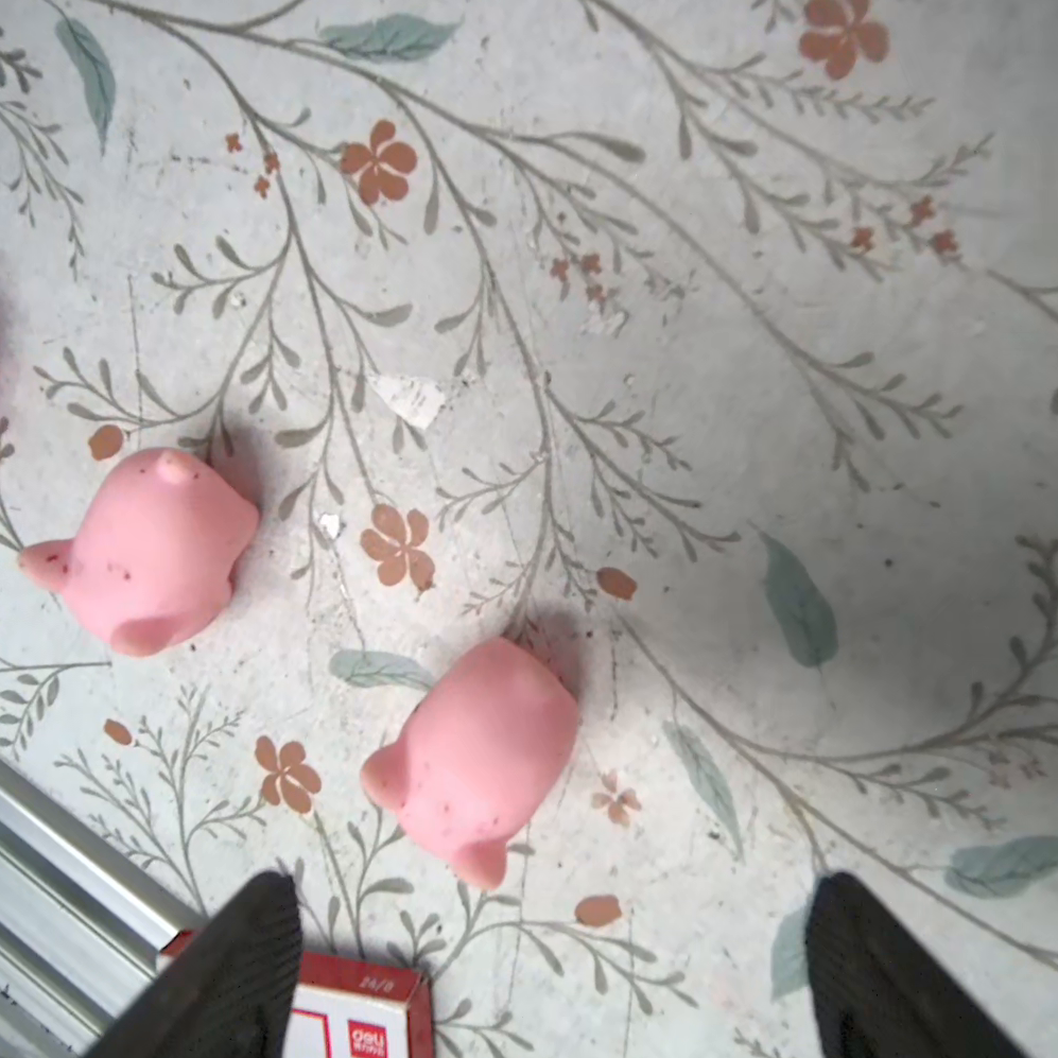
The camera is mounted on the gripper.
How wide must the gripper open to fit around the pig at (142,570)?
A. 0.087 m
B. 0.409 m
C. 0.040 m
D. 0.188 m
C.
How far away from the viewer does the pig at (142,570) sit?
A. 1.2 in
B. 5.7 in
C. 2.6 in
B.
